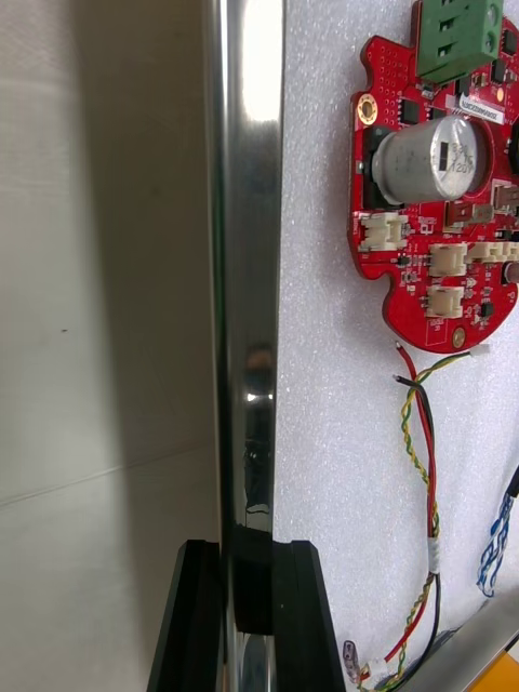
Could you estimate how far the circuit board near (x=439, y=184) is from the camera? Use a full sentence.
Measured from the camera, the circuit board near (x=439, y=184) is 118mm away.

How much distance lies between the circuit board near (x=439, y=184) and the surface at (x=147, y=442), point to point? Use a full sentence.
The distance from the circuit board near (x=439, y=184) to the surface at (x=147, y=442) is 109mm.

Which is closer to where the photo was taken from, the surface at (x=134, y=414) or the surface at (x=148, y=617)? Use a full sentence.
Comparing how far the surface at (x=134, y=414) and the surface at (x=148, y=617) are from the camera, the nearer is the surface at (x=134, y=414).

Estimate how far from the lens the surface at (x=147, y=442) is. Tell me briefly.
From the lens, the surface at (x=147, y=442) is about 121mm away.

The surface at (x=97, y=637) closer than the surface at (x=104, y=178)?
No.

Give me the depth of the surface at (x=478, y=31). Use a full sentence.
The estimated depth of the surface at (x=478, y=31) from the camera is 114mm.

Say how far the surface at (x=134, y=414) is from the surface at (x=142, y=517). Use a full sentence.
The 3D distance between the surface at (x=134, y=414) and the surface at (x=142, y=517) comes to 35mm.

